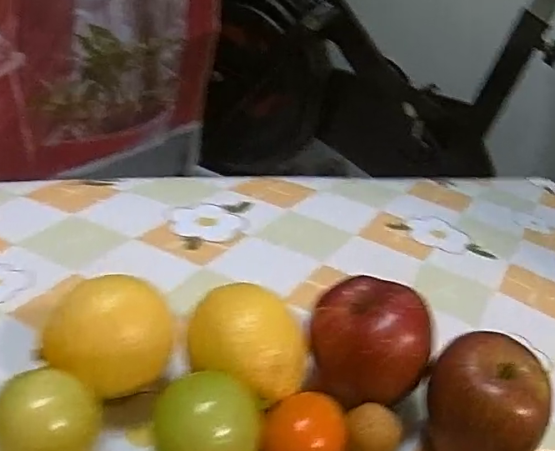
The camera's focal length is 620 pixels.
The distance between the camera and pixel (310, 72) comes out to 1.34 metres.
The picture puts pixel (363, 139) at a depth of 1.37 metres.
Measured from the camera, pixel (464, 52) is 1.42 metres away.
The nearer to the camera, of pixel (444, 131) and pixel (29, 355), is pixel (29, 355).
Comparing pixel (496, 263) and pixel (267, 397), the more distant object is pixel (496, 263).
From pixel (267, 397) to pixel (310, 72) it is 1.16 metres.
Going straight from pixel (464, 52) to pixel (29, 355) covers 1.35 metres.
The straight-line distance between pixel (363, 139) and pixel (496, 263) is 0.94 metres.
